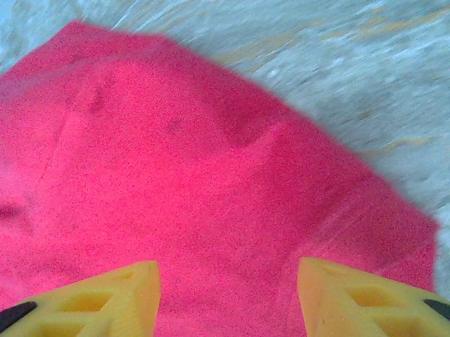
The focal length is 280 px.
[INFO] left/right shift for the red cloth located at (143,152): Left by 1.8 inches.
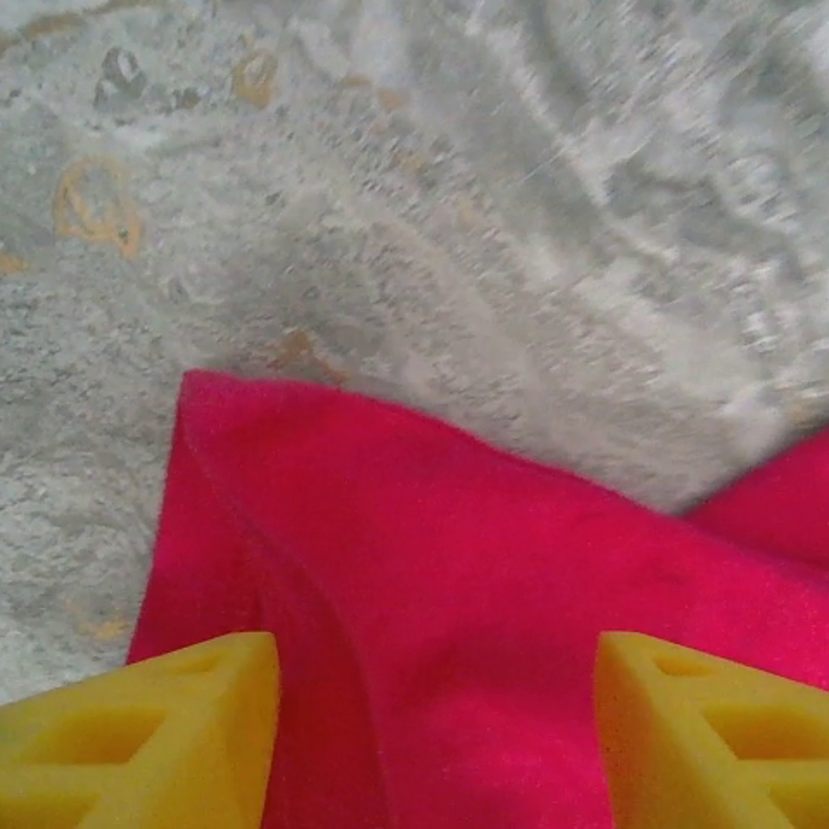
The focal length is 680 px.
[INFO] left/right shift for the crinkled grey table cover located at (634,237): Right by 1.5 inches.
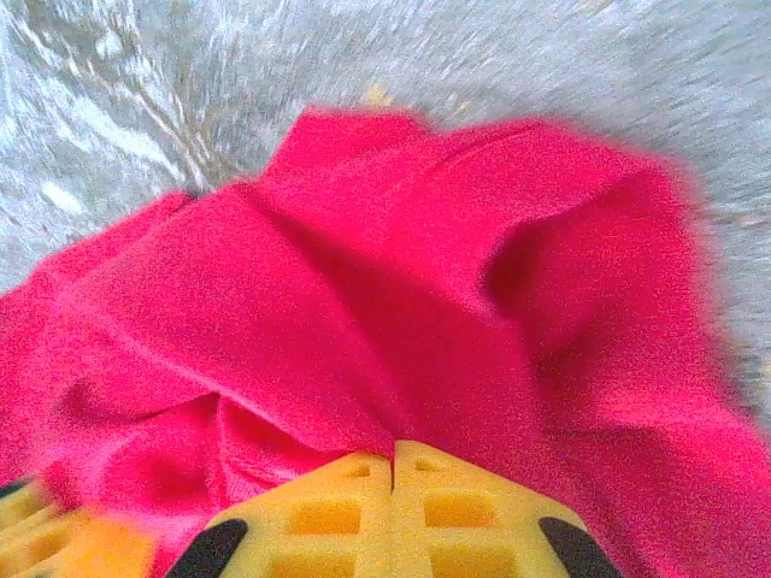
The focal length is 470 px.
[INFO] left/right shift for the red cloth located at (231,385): Left by 1.4 inches.
